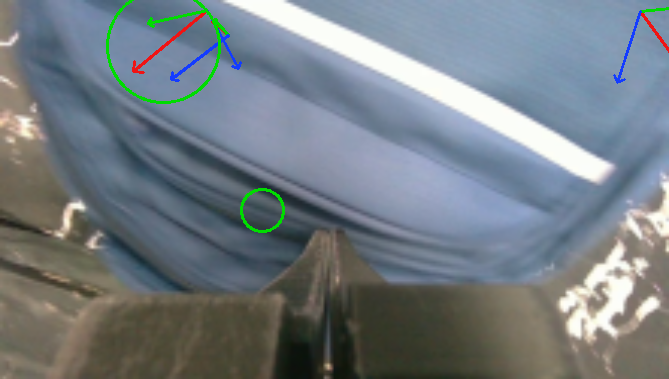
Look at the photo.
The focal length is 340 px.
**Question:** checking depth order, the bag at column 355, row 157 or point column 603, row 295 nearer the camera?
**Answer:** The bag at column 355, row 157.

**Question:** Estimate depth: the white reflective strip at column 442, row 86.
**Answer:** 164 millimeters.

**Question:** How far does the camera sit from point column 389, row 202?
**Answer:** 170 millimeters.

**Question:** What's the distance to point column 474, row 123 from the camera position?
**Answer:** 163 millimeters.

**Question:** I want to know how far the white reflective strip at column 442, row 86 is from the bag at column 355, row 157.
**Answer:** 54 millimeters.

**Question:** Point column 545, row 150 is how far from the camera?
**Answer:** 169 millimeters.

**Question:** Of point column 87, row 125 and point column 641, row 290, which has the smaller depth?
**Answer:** Point column 87, row 125.

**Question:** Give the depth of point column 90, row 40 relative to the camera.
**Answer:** 172 millimeters.

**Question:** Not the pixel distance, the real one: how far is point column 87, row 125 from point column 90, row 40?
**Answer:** 43 millimeters.

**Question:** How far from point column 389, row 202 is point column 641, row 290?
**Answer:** 203 millimeters.

